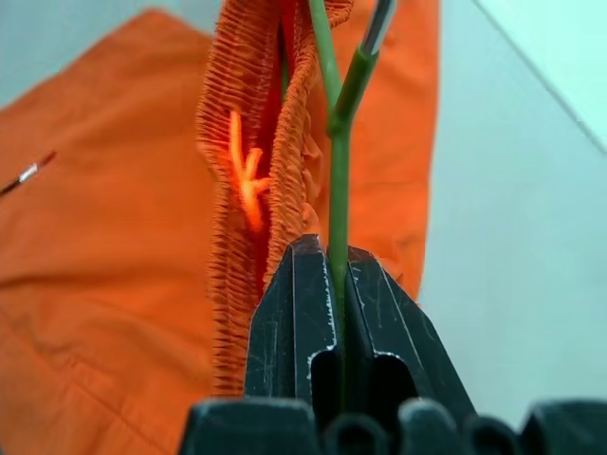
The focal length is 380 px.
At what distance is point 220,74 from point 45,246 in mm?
157

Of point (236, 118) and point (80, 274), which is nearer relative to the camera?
point (236, 118)

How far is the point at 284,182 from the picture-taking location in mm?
127

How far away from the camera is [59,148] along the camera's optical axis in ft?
0.831

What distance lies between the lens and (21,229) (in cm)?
22.9

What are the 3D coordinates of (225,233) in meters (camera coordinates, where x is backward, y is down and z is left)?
(-0.138, 0.003, 0.027)

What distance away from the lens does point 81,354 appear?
0.204 metres

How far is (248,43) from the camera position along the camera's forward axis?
15.7cm

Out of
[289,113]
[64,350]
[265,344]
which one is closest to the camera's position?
[265,344]

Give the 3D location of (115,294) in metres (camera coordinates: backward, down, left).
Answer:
(-0.217, 0.040, 0.107)

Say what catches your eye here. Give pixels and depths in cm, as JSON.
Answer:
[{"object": "gathered waistband", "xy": [249, 142], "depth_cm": 15.5}]

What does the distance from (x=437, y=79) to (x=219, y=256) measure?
21.3cm

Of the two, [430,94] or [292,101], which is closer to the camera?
[292,101]

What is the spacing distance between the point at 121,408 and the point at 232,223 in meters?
0.134

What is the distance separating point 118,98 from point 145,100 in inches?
0.83

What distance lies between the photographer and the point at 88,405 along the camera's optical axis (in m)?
0.197

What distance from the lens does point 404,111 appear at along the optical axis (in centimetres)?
24.8

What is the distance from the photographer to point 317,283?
0.229ft
